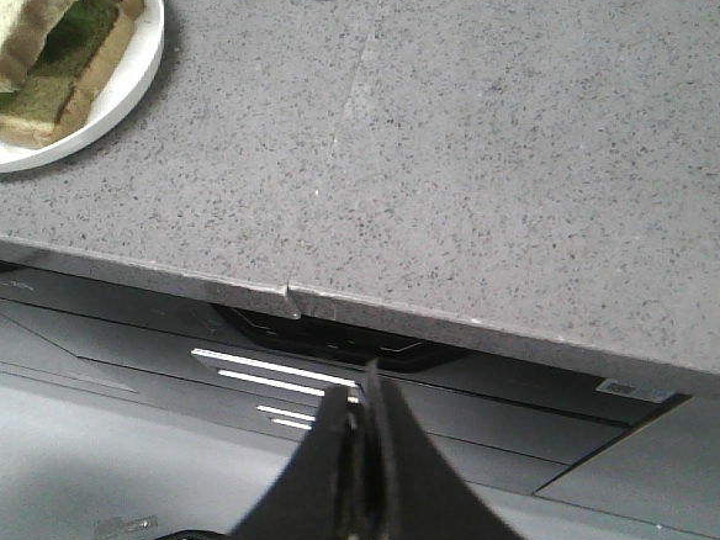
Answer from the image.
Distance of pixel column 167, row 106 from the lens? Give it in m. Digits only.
0.370

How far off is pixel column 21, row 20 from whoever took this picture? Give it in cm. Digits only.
31.2

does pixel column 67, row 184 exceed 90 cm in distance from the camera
no

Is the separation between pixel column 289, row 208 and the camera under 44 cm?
yes

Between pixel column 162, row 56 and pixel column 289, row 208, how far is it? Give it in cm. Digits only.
14.7

